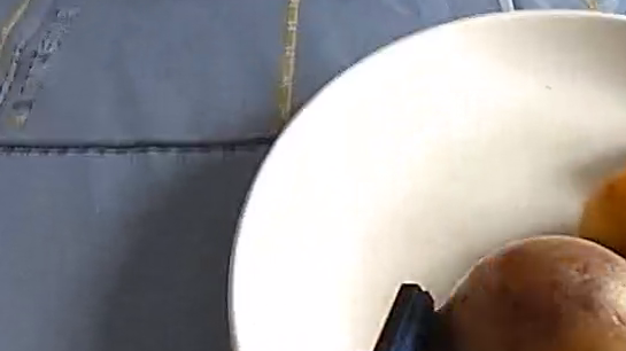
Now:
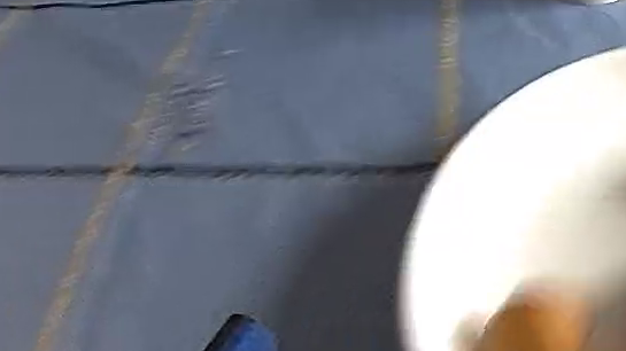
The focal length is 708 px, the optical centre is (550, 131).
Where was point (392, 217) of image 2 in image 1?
[226, 199]
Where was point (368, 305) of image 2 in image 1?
[200, 295]
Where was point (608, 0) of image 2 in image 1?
out of view
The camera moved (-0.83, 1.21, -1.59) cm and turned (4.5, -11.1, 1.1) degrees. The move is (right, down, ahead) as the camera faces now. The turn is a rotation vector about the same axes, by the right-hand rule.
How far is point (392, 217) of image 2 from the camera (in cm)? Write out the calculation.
In image 1: (226, 199)
Lens distortion: too large to triangulate
Estimated depth ≈ 27.6 cm
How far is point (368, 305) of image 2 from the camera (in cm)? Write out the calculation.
In image 1: (200, 295)
Lens distortion: too large to triangulate
Estimated depth ≈ 24.3 cm
